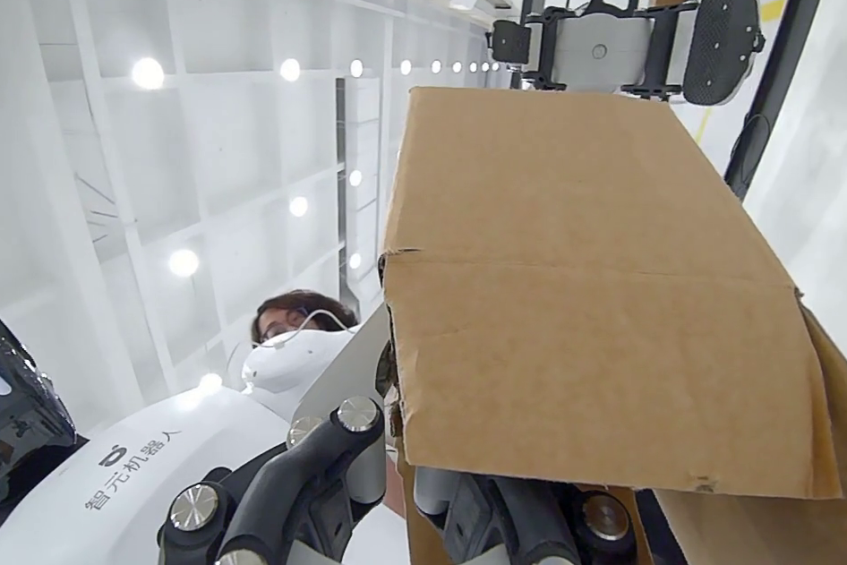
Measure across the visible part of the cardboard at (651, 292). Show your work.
Physical size: about 7.4 cm
Edges: (384, 278), (796, 301)
Apparent size = sqrt((796 - 384)^2 + (301 - 278)^2) = 413 px
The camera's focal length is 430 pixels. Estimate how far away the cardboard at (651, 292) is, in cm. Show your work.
Depth = focal length * physical size / apparent size = 430 * 7.4 / 413 = 7.7 cm
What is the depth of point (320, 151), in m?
5.24
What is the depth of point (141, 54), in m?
3.32
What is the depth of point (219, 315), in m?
4.56
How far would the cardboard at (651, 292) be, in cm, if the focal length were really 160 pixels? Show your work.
Depth = focal length * physical size / apparent size = 160 * 7.4 / 413 = 2.9 cm
